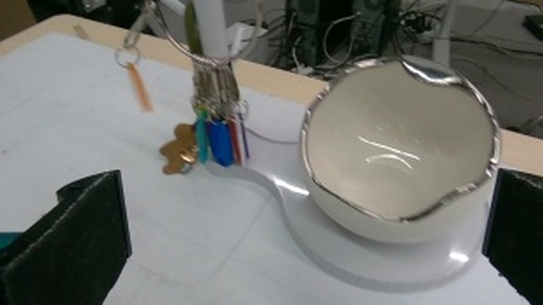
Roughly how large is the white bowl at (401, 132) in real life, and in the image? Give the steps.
Actual size ≈ 12.1 cm
Opposite edges: (302, 149), (498, 149)
Apparent size = 498 - 302 = 196 px
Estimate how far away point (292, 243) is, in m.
0.299
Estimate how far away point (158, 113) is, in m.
0.424
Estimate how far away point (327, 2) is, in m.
1.513
